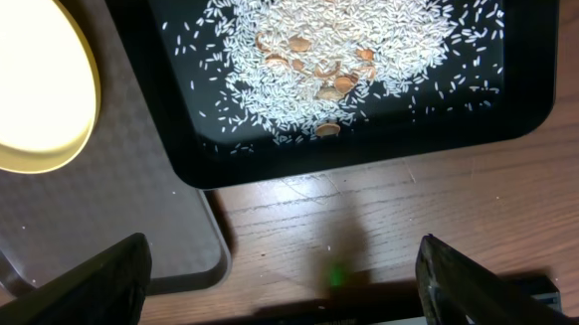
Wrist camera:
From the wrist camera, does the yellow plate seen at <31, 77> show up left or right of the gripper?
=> left
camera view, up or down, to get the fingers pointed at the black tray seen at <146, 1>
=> up
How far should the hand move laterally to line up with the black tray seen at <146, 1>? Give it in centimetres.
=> 10.4 cm to the left
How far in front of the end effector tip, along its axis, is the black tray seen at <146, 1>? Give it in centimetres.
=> 19.9 cm
